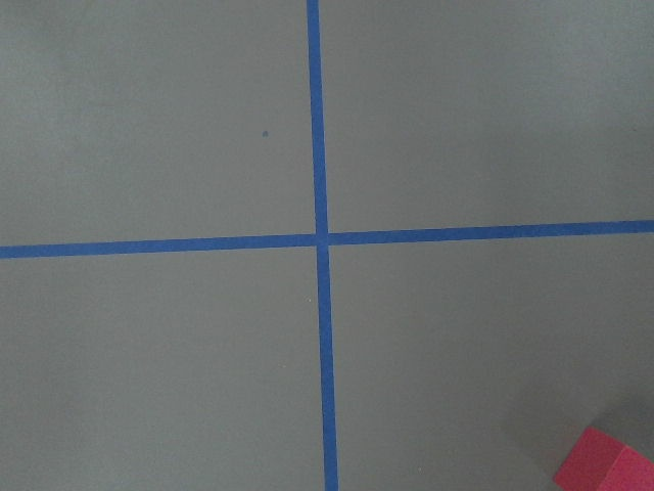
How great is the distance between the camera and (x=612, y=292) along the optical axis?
0.370m

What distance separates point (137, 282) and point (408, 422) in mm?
240

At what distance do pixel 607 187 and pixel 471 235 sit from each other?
4.56 inches

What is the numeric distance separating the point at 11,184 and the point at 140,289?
143mm

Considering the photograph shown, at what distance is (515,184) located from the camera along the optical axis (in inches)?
15.01

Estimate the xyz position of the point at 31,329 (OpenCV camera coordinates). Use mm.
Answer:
(-238, 66, 380)

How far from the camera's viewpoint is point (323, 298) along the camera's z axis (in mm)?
376

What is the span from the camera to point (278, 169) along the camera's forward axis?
15.29 inches

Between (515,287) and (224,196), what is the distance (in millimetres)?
243

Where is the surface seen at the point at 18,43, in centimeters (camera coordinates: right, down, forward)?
(-26.6, -17.6, 40.7)

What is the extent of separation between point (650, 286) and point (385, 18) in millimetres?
304

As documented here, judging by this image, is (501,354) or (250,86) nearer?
(501,354)

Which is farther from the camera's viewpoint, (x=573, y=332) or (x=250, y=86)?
(x=250, y=86)

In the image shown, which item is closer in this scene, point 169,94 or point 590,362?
point 590,362

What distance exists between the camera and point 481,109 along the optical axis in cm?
38.9

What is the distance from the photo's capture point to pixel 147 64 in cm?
40.2

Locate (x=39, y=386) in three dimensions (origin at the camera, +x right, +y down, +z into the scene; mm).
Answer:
(-228, 110, 375)

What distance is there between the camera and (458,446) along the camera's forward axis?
0.360 metres

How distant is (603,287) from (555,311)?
1.67 inches

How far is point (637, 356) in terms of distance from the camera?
14.32 inches

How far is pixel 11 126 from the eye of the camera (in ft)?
1.310
